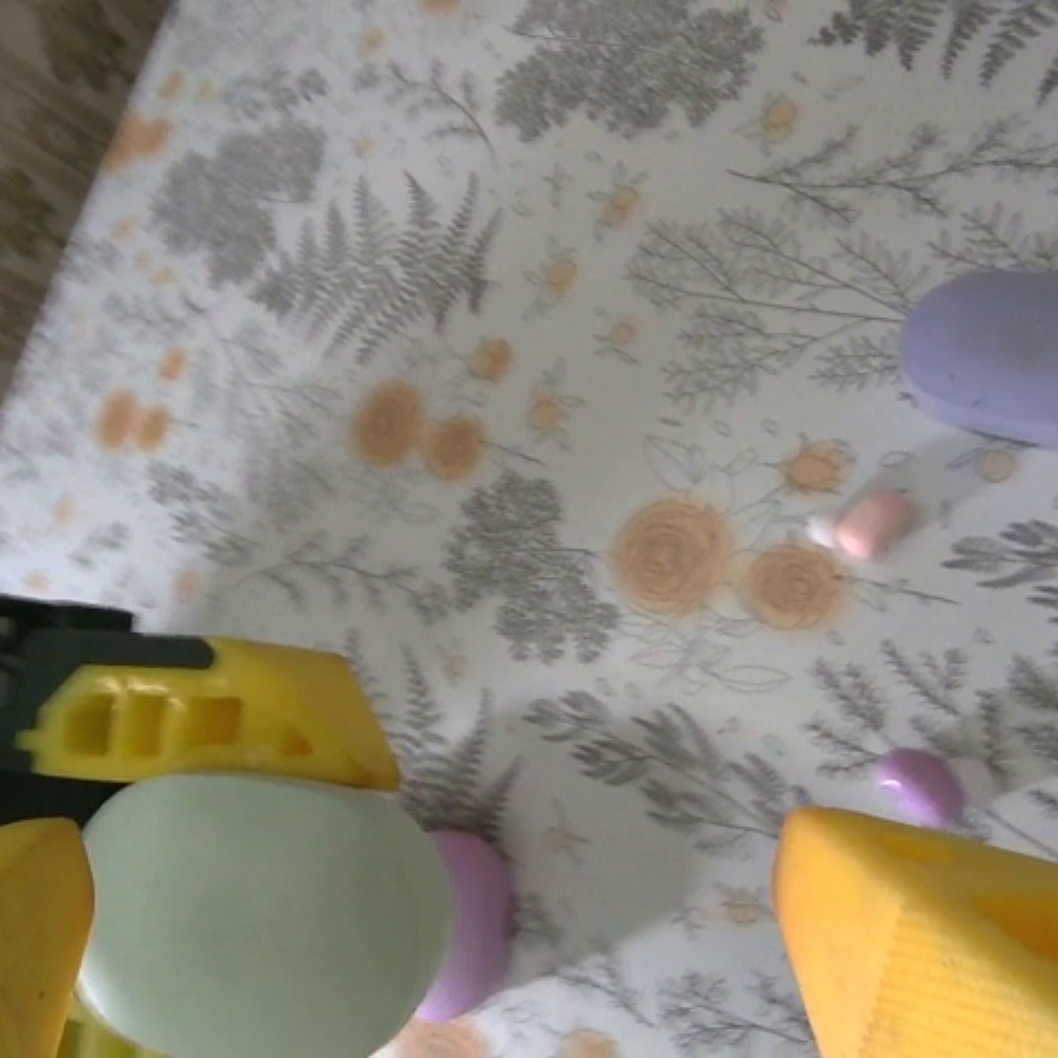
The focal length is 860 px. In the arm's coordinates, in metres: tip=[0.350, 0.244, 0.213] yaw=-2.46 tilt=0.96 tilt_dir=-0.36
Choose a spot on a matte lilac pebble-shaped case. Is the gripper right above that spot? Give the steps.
Matte lilac pebble-shaped case: pixel (1012, 353)
Going straight down, the gripper lands at: (836, 839)
Gap right in the picture ~ 0.070 m
Gap up in the picture ~ 0.118 m
Picture right, in the arm's axes = (cos(yaw), sin(yaw)) = (cos(-2.46), sin(-2.46)) = (-0.777, -0.630)
Picture up, in the arm's axes = (-sin(yaw), cos(yaw)) = (0.630, -0.777)
Move = gap right * picture right + gap up * picture up = 0.070 * (-0.777, -0.630) + 0.118 * (0.630, -0.777) = (0.020, -0.136) m
Target = tip + move = (0.350, 0.244) + (0.020, -0.136) = (0.370, 0.108) m
Length of the move = sqrt(0.020**2 + (-0.136)**2) = 0.137 m
Lined up (within 0.02 m)? 0.137 >= 0.02, so no
